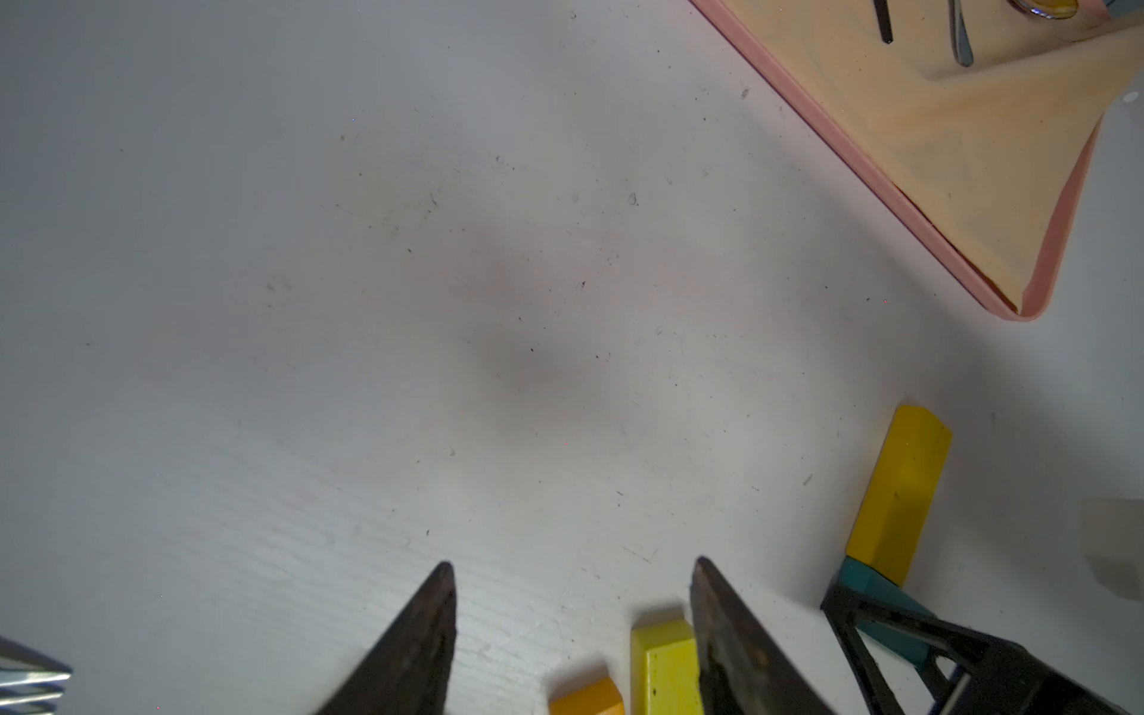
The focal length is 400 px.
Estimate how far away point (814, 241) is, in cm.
22.5
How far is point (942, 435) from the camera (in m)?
0.230
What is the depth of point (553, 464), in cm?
17.4
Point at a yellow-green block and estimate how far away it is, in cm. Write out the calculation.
Pixel: (911, 460)
Endpoints: (874, 568), (928, 412)
Apparent size = sqrt((928 - 874)^2 + (568 - 412)^2) = 165 px
True size: about 8.8 cm
Depth = focal length * true size / apparent size = 400 * 8.8 / 165 = 21.3 cm
